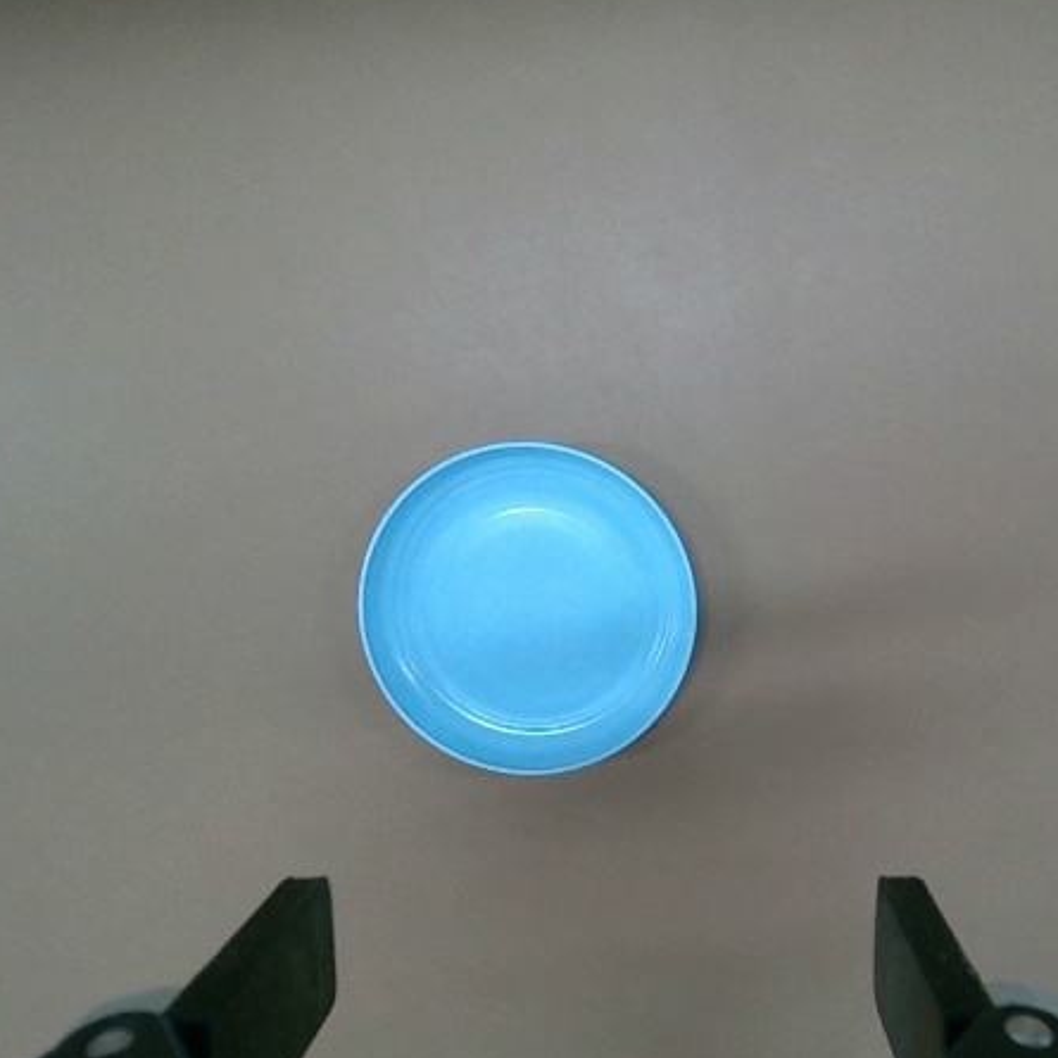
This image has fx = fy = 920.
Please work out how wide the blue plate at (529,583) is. 7.7 in.
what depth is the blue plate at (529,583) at 21.8 in.
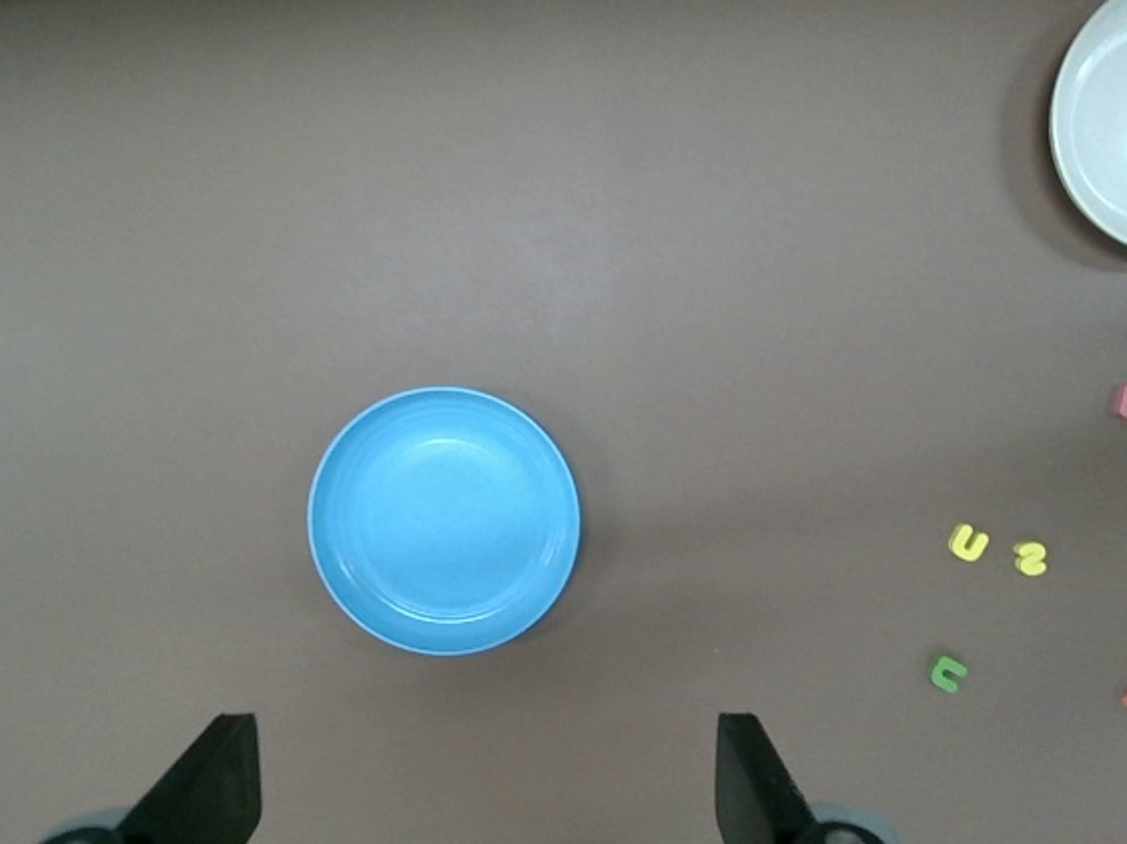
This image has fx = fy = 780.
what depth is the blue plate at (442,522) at 22.9 in.
